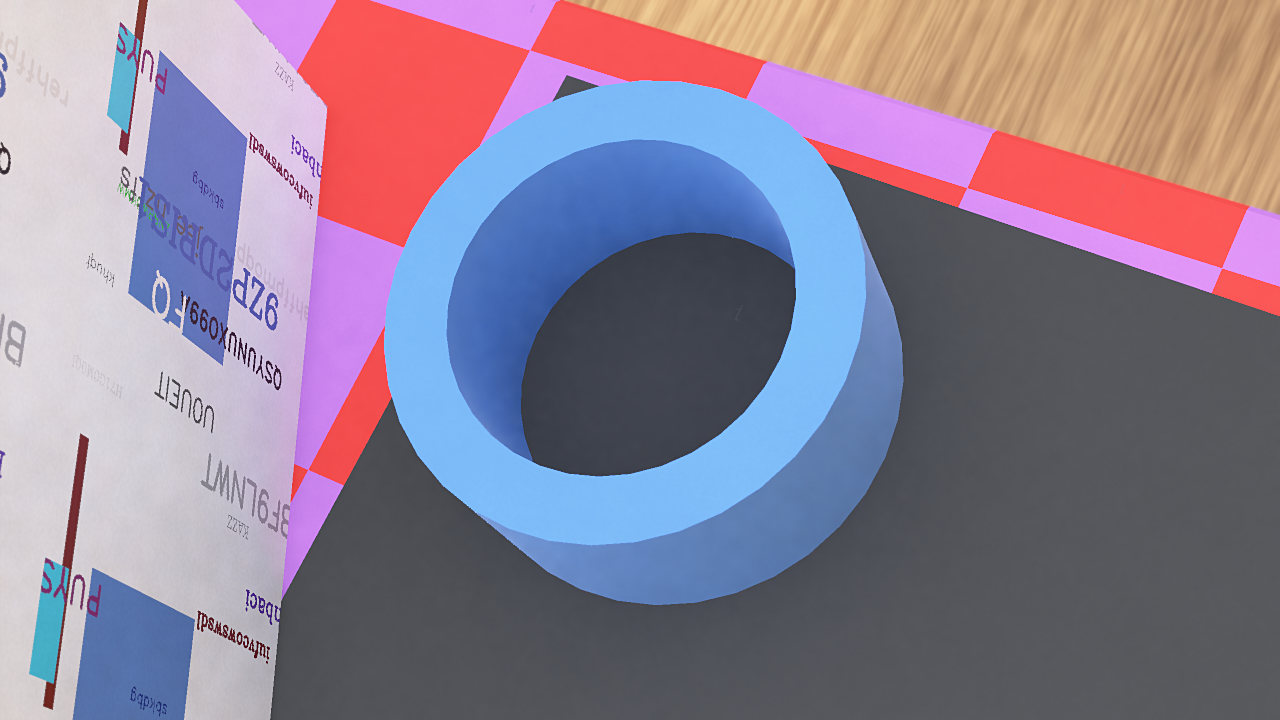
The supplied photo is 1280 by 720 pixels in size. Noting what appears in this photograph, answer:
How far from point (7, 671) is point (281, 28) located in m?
0.223

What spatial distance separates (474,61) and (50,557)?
7.37 inches

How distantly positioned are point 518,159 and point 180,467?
9.8 centimetres

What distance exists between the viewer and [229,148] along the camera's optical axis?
45.4 centimetres

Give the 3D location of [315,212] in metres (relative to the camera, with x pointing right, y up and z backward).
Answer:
(-0.082, 0.037, -0.497)

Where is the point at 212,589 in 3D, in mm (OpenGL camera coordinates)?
(-93, -50, -430)

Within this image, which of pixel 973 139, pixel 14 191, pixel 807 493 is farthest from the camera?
pixel 973 139

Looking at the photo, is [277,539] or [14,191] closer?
[14,191]

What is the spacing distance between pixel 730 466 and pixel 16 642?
0.454ft

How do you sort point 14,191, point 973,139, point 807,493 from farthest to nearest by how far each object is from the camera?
point 973,139 > point 807,493 > point 14,191

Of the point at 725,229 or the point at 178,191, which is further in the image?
the point at 725,229

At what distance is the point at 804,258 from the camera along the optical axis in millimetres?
403

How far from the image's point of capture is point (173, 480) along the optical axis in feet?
1.368

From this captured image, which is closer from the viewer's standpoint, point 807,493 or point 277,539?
point 807,493

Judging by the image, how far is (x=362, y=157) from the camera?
0.502 meters

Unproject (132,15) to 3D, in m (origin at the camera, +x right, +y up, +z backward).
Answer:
(-0.107, 0.073, -0.416)

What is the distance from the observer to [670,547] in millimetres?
397

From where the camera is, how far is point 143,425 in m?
0.407

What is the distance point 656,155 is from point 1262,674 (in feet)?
0.543

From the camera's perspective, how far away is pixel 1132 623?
40.6 cm

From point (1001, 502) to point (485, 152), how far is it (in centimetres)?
13.5

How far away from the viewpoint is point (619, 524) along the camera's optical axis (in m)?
0.393

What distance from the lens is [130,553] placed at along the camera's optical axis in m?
0.398
